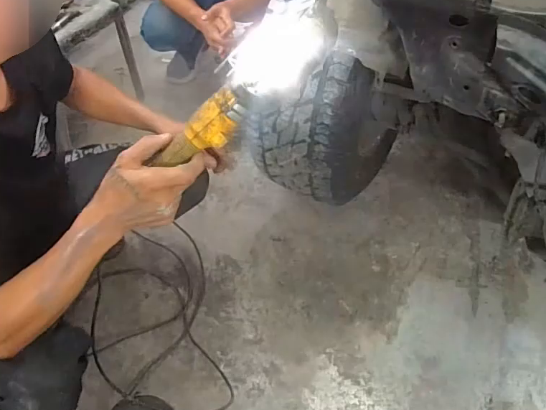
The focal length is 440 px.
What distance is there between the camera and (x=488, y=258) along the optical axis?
3.582 feet

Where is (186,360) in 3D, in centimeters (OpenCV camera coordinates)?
(-19.3, 33.1, 89.5)

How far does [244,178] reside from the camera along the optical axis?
1252 mm

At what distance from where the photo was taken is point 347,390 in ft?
2.816

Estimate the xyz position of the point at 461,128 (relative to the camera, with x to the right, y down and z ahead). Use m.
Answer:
(0.453, -0.185, 0.984)

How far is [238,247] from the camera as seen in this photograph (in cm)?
111.7

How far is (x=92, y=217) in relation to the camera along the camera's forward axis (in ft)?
1.527

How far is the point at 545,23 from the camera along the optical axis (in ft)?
1.372

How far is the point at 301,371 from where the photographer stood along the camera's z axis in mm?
894

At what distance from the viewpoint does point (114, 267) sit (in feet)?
3.395

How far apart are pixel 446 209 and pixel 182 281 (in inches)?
29.90

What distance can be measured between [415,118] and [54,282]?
35.23 inches

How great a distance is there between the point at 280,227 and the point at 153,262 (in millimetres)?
346

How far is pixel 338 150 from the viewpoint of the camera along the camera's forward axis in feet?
2.812

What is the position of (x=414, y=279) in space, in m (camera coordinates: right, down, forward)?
(0.354, 0.192, 1.062)
